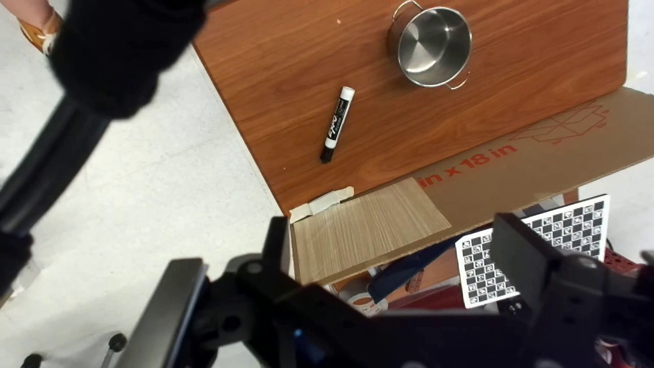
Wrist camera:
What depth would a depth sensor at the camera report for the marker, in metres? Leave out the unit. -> 0.56
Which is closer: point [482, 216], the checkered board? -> point [482, 216]
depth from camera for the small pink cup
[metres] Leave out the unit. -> not in this picture
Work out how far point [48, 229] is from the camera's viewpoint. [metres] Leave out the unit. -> 1.45
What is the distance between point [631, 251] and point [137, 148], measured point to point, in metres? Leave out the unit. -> 2.29
